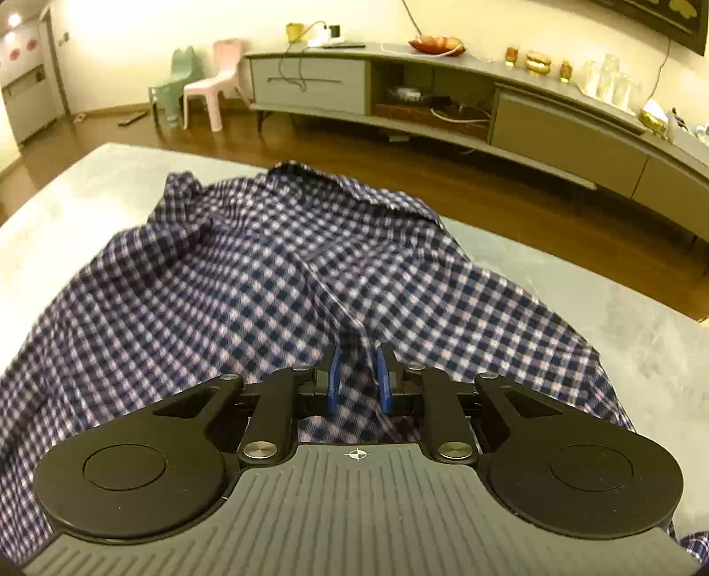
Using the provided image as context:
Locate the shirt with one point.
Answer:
(248, 266)

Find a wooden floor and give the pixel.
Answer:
[443,177]

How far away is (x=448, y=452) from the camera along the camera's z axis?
0.060 m

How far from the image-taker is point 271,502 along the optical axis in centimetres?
4.9

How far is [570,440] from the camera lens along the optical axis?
57 mm

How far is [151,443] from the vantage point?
2.18 inches

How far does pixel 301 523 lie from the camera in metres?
0.045

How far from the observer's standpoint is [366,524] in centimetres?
4.5

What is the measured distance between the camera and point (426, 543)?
1.59 inches

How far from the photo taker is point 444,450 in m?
0.061

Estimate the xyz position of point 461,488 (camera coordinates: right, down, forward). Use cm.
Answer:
(1.9, 3.6, 5.1)

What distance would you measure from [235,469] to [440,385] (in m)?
0.062

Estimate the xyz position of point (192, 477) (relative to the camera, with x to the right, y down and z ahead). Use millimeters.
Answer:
(-32, 35, 50)

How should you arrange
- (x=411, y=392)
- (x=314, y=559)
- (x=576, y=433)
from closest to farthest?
1. (x=314, y=559)
2. (x=576, y=433)
3. (x=411, y=392)

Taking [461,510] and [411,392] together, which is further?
[411,392]

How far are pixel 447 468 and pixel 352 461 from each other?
0.019 meters

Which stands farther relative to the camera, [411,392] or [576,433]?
[411,392]

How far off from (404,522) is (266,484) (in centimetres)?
2.6
